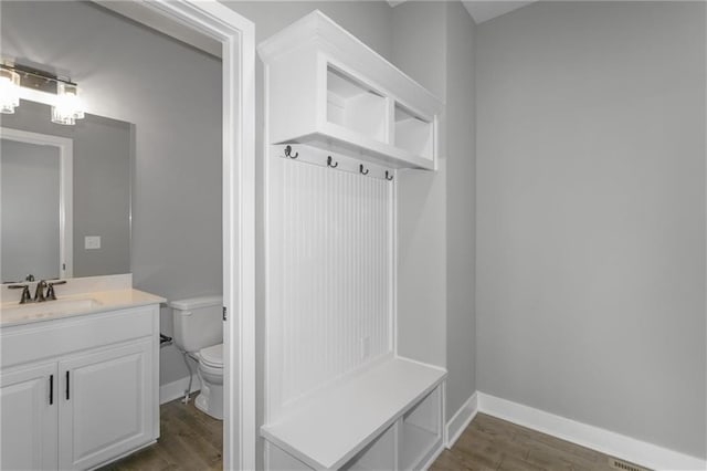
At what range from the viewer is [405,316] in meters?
2.26

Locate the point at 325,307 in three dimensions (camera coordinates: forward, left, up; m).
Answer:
(1.80, 0.15, -0.38)

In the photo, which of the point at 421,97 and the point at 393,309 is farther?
the point at 393,309

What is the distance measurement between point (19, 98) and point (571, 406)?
3735 millimetres

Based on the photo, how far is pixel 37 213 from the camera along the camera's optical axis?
2076 millimetres

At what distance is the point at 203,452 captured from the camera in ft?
6.78

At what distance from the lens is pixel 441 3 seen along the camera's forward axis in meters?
2.09

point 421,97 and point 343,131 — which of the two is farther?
point 421,97

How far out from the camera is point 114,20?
7.70 ft

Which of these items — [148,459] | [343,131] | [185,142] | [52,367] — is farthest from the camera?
[185,142]

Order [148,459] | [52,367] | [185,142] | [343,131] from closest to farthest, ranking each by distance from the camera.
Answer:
[343,131]
[52,367]
[148,459]
[185,142]

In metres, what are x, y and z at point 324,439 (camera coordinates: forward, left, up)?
(1.42, 0.12, -0.83)

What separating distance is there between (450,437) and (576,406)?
2.67 ft

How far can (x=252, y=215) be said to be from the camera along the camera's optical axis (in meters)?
1.42

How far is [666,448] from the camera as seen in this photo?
1.89 meters

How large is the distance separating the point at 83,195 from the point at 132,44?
111cm

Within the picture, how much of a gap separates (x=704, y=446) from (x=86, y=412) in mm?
3234

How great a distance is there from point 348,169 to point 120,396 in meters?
1.80

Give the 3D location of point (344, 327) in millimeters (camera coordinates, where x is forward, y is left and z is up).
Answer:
(1922, 52, -511)

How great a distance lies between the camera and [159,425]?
224cm

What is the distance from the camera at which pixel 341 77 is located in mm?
1546

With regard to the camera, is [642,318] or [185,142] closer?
[642,318]

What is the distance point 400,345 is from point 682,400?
4.99ft
